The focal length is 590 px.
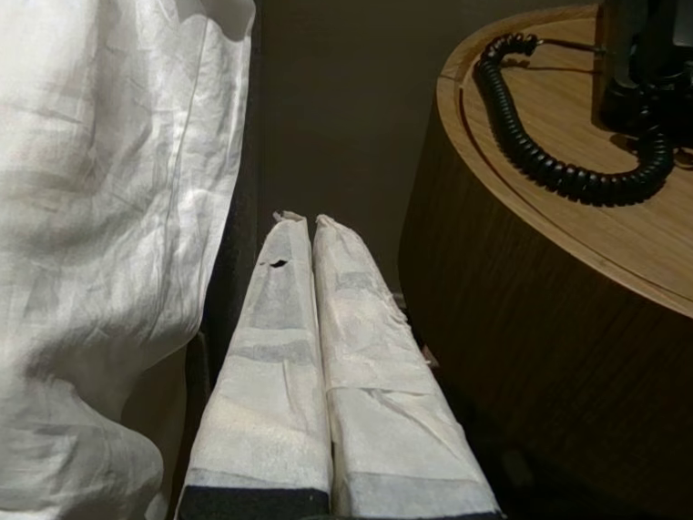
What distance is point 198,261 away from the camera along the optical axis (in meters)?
0.336

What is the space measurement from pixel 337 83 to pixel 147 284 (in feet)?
1.620

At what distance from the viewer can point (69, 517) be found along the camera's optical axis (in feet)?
0.730

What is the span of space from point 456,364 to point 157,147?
0.822 ft

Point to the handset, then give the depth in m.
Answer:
[672,13], 0.399 m

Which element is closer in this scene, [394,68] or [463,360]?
[463,360]

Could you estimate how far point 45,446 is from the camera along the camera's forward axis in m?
0.214

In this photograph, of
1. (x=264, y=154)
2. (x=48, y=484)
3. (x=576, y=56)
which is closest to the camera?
(x=48, y=484)

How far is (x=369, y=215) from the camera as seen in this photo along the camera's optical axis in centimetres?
87.9

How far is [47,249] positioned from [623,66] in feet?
1.207

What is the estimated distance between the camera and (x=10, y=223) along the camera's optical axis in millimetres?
221

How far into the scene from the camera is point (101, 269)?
0.267 metres

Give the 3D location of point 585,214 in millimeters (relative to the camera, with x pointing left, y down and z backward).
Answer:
(-128, -25, -346)

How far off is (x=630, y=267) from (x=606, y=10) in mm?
278

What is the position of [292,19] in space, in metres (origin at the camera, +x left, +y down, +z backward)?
(0.061, -0.267, -0.657)

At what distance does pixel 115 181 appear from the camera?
291mm

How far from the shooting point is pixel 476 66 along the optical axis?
446 millimetres

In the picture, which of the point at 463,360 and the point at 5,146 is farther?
the point at 463,360
